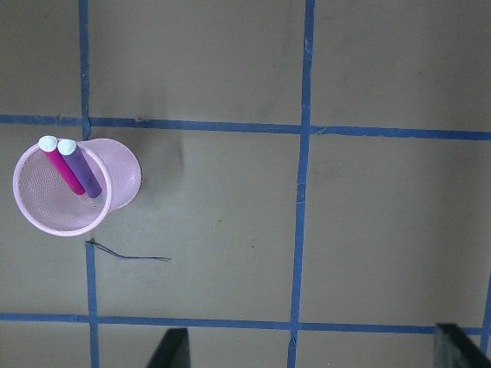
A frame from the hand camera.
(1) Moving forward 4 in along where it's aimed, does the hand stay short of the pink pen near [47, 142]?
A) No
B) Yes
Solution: B
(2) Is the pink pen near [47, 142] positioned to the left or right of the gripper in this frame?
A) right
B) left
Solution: B
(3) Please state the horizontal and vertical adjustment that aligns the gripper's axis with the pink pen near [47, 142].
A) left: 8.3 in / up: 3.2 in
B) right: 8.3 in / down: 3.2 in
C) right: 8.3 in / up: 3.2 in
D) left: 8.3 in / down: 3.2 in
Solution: A
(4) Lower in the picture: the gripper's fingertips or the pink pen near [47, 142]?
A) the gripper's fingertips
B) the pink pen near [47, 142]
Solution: A
